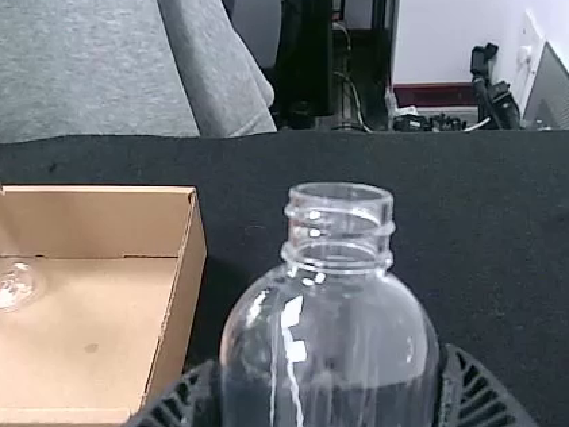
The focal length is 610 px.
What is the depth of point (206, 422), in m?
0.12
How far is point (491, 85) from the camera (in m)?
1.53
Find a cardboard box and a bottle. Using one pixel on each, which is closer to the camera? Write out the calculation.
Cardboard box: pixel (15, 396), depth ≈ 30.8 cm
Bottle: pixel (330, 343), depth ≈ 11.2 cm
Compare the depths: 11.2 < 30.8
Answer: bottle
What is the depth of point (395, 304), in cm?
11.9
